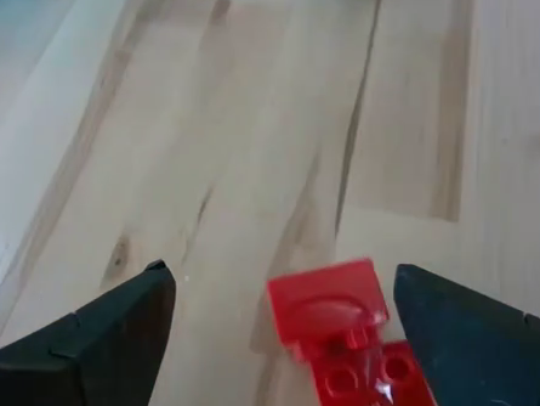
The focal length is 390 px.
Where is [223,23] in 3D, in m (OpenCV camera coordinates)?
(-0.025, -0.094, 0.207)

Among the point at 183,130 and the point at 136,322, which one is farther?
the point at 183,130

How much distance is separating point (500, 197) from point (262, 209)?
0.092 meters

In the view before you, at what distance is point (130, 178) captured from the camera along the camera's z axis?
0.172 m

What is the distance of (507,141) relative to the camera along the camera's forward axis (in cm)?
16.5

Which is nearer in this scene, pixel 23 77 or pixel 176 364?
pixel 176 364

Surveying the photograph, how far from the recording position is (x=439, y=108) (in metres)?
0.175

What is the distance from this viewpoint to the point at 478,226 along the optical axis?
15.2cm

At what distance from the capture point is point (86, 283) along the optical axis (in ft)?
0.503

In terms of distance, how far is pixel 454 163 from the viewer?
0.163 metres

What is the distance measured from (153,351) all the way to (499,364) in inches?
2.74

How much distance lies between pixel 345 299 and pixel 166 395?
0.073m

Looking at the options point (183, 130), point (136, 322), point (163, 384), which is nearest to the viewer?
point (136, 322)

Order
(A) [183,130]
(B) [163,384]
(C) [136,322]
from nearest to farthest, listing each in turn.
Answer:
(C) [136,322] < (B) [163,384] < (A) [183,130]

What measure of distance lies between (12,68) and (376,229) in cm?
20.7

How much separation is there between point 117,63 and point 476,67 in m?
0.174

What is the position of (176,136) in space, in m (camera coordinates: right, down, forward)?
(-0.043, -0.030, 0.180)

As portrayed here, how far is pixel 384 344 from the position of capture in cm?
11.4

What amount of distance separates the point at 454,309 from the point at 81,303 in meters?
0.133

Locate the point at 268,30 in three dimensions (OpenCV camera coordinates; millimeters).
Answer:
(-1, -88, 202)

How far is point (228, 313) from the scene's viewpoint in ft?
0.475

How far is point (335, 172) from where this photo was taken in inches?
6.53
